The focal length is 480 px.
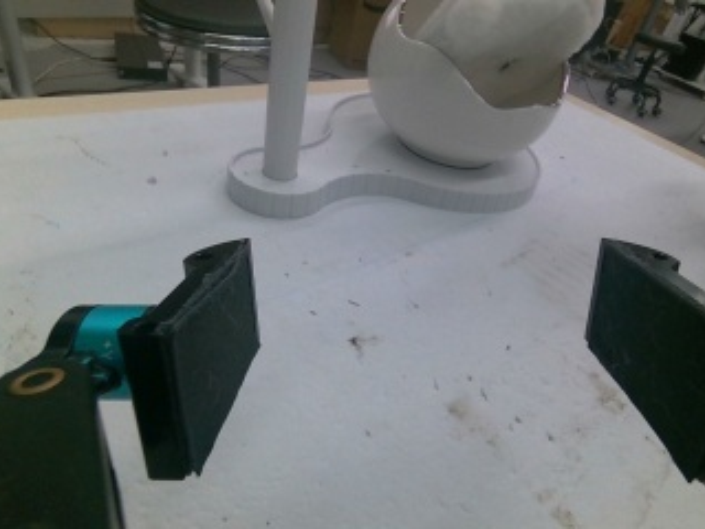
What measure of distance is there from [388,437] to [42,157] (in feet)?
0.79

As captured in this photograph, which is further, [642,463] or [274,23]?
[274,23]

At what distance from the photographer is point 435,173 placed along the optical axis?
0.32 meters

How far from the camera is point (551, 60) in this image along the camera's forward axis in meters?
0.30

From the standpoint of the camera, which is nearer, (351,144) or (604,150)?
(351,144)

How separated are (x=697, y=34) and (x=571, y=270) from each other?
402.4 centimetres

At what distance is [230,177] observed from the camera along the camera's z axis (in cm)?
27.2

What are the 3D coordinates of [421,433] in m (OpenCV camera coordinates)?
(0.026, 0.062, 0.174)

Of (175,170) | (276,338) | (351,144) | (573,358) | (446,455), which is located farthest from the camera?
(351,144)

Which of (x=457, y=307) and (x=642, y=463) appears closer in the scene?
(x=642, y=463)

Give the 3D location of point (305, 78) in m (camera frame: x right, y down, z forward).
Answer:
(-0.024, -0.096, 0.247)

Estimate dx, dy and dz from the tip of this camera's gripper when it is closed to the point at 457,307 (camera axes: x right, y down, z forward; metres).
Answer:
(0.036, 0.015, 0.125)

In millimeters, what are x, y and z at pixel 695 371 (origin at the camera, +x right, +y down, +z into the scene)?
(54, 17, 71)

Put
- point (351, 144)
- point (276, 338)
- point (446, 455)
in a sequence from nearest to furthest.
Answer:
point (446, 455) < point (276, 338) < point (351, 144)

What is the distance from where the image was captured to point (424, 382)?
19.4 cm

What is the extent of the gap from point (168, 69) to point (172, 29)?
3.489ft

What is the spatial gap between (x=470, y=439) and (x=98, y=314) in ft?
0.46

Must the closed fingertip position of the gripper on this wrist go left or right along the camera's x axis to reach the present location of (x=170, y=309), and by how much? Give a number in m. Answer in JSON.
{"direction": "left", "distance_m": 0.045}

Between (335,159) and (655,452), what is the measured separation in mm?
233

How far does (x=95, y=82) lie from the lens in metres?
1.78

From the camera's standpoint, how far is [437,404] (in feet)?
0.61

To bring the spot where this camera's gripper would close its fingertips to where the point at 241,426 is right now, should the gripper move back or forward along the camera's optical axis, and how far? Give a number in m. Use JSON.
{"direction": "forward", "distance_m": 0.051}

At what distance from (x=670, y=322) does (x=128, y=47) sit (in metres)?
2.30

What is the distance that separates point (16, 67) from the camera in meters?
1.41

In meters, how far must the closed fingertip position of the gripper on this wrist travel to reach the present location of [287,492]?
0.08

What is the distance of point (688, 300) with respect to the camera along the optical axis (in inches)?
2.87

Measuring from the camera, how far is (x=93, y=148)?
0.948ft
